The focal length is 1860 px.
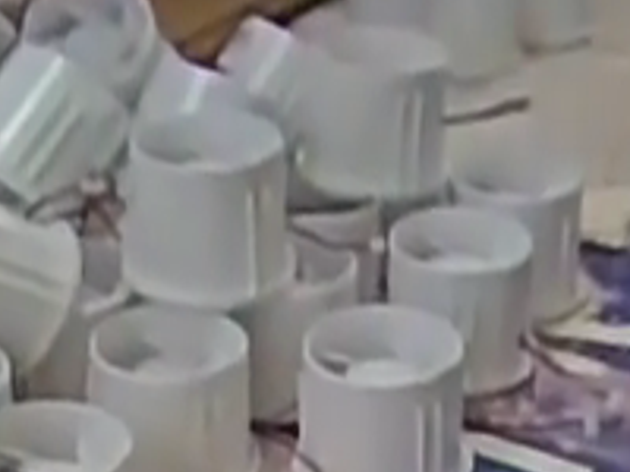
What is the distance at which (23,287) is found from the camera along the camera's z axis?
1.981 ft

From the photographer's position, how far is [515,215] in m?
0.691

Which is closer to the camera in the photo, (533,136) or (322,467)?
(322,467)

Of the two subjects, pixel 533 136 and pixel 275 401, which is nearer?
pixel 275 401

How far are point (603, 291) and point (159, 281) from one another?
0.674 ft

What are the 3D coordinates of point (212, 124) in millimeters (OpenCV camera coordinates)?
(-36, -39, 647)

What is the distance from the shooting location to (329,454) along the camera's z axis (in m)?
0.589

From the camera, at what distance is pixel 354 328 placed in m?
0.608

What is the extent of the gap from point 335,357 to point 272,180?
2.70 inches

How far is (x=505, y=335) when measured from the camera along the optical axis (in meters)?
0.692

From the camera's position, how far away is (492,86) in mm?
917

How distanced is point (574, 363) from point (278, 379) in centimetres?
12.2

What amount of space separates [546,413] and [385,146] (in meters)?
0.184

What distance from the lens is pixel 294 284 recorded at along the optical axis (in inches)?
25.30

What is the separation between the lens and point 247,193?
615 millimetres

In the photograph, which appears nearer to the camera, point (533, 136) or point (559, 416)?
point (559, 416)

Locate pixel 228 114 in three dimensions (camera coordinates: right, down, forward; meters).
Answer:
(-0.030, -0.042, 0.643)

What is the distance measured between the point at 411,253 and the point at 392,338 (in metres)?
0.053

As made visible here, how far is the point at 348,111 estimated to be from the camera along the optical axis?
0.749 metres

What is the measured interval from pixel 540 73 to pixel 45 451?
487 millimetres

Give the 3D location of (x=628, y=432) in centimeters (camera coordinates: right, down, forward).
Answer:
(10.7, 6.7, 63.7)
